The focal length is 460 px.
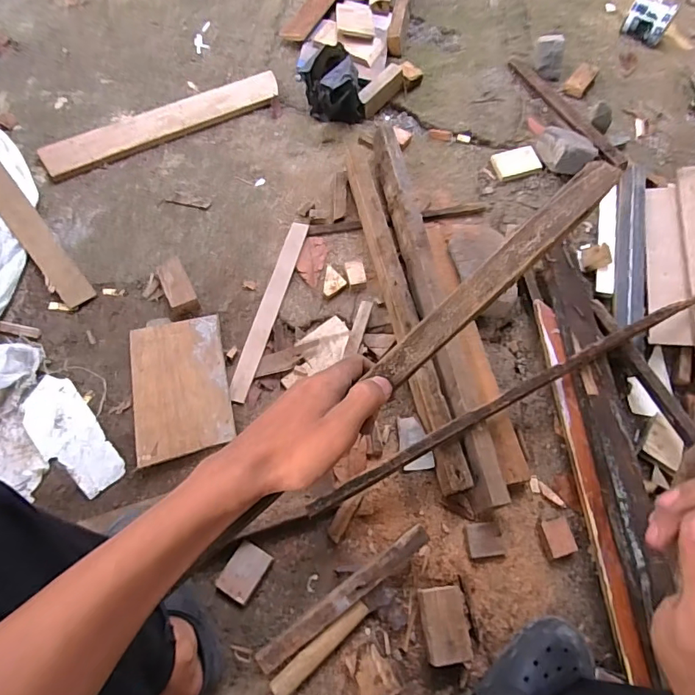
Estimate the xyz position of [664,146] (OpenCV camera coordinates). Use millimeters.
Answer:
(850, -540, 1225)

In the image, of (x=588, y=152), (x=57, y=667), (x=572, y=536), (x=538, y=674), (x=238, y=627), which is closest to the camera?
(x=57, y=667)

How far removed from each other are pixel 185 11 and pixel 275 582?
1.624 metres

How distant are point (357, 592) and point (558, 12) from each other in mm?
1858

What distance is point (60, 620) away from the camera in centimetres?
24.3

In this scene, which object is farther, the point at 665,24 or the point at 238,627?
the point at 665,24

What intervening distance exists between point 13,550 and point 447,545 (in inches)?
24.89

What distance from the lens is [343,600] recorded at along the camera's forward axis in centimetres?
68.7

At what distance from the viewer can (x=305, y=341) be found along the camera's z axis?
925mm

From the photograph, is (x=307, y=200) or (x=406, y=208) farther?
(x=307, y=200)

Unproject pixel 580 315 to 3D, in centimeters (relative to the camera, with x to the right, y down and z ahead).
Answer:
(45.8, -6.3, 89.8)

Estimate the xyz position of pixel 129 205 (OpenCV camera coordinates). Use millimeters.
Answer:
(-499, -325, 1048)

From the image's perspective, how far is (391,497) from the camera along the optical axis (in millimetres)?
798

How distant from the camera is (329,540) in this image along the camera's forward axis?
0.759 m

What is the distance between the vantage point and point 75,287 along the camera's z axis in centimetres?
93.7

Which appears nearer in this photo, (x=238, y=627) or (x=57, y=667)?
(x=57, y=667)

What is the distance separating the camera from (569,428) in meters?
0.834

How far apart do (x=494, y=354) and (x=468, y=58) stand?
0.980 m

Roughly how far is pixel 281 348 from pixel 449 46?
1130 mm

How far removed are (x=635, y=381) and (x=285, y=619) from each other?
0.784m

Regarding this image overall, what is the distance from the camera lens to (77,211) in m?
1.028

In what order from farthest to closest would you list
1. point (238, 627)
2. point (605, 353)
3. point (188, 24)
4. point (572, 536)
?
point (188, 24)
point (605, 353)
point (572, 536)
point (238, 627)

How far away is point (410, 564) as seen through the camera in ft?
2.461
